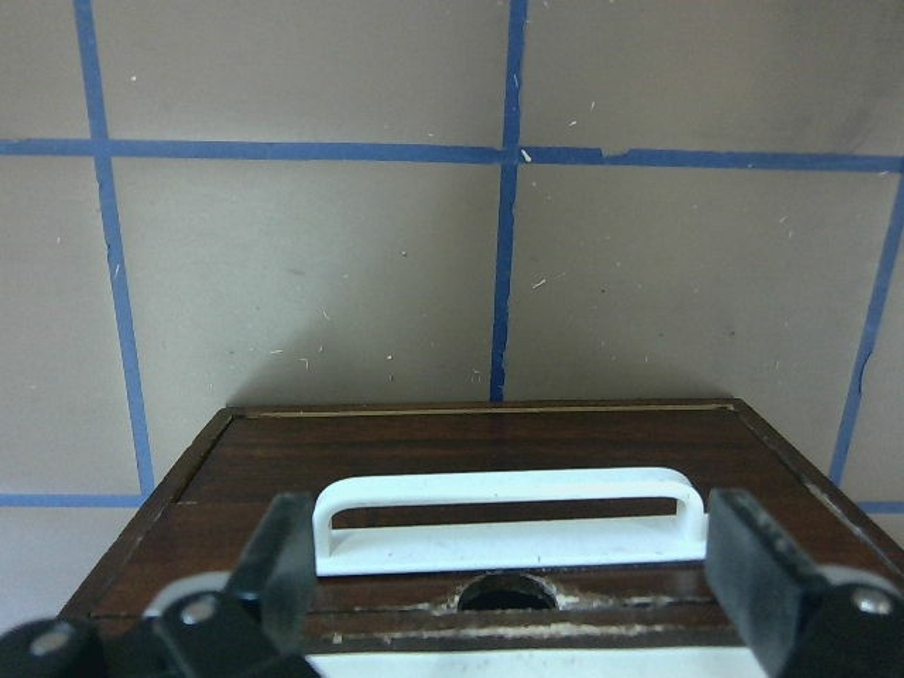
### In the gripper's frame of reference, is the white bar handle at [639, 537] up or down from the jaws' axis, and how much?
7.3cm down.

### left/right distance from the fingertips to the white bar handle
6.2cm to the right.

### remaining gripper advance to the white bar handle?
11.6cm.

